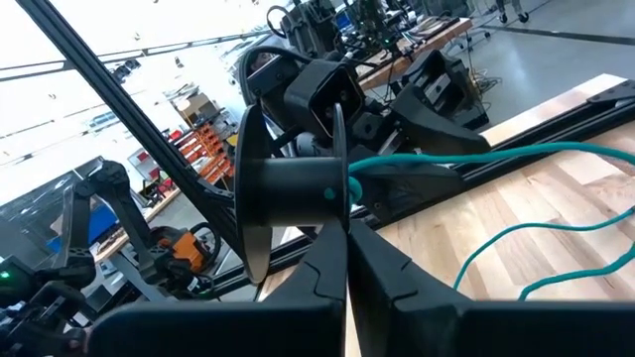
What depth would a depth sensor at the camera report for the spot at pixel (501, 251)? 41.0 centimetres
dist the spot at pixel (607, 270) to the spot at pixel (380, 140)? 27.6 centimetres
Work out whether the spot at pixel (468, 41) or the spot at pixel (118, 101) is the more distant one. The spot at pixel (468, 41)
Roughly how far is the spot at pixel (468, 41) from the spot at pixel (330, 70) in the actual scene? 499.3 centimetres
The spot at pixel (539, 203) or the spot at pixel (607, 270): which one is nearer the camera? The spot at pixel (607, 270)
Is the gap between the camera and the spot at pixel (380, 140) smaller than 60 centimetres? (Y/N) Y
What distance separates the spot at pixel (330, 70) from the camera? 24.4 centimetres
